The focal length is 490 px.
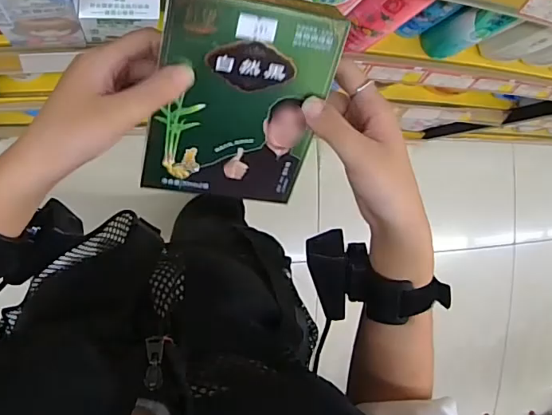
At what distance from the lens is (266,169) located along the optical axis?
31.1 cm

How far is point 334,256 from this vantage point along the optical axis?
0.354m

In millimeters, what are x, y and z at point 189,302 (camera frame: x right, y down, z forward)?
(-71, 79, 400)

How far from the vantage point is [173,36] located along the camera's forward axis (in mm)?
243

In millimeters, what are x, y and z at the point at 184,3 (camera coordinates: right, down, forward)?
(-44, -105, 235)

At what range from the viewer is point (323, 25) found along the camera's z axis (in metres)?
0.257

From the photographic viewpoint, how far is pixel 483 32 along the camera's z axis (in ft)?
1.707

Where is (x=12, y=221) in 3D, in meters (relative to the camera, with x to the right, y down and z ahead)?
(-0.157, 0.010, 0.264)

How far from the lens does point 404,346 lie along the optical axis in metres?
0.343

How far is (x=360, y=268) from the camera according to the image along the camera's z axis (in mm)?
353

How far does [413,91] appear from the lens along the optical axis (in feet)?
2.983

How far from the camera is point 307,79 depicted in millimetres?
275
